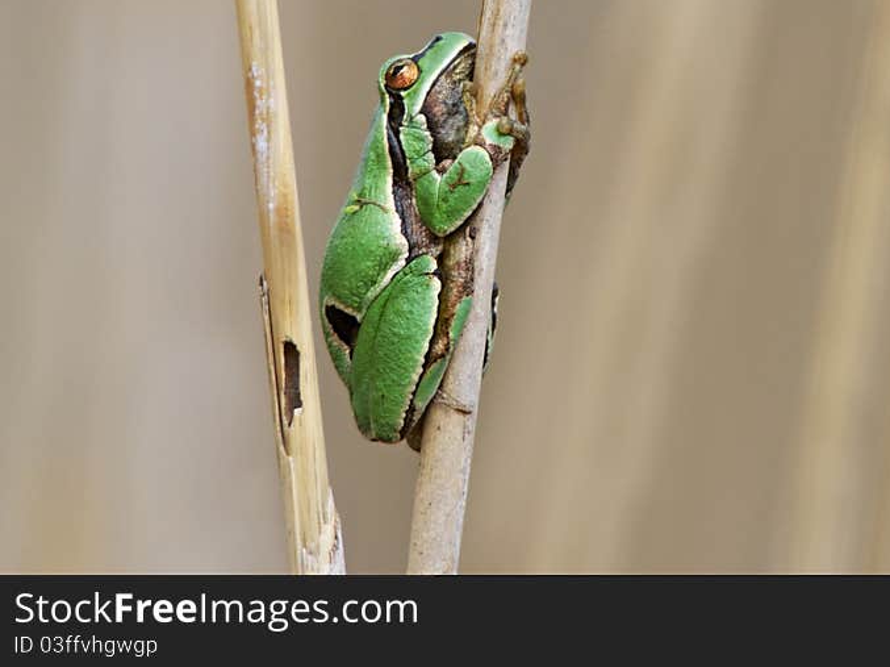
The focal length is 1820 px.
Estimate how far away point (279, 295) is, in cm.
15.5
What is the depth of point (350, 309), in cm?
18.4
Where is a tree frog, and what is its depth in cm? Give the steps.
Pixel: (414, 230)
Opposite edges: (367, 436), (462, 33)
Size in the image = √((462 − 367)² + (436 − 33)²) = 414 px
True size ≈ 4.1 cm
Distance from the camera = focal length × true size / size in the image = 1820 × 4.1 / 414 = 18.0 cm
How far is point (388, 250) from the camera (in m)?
0.181
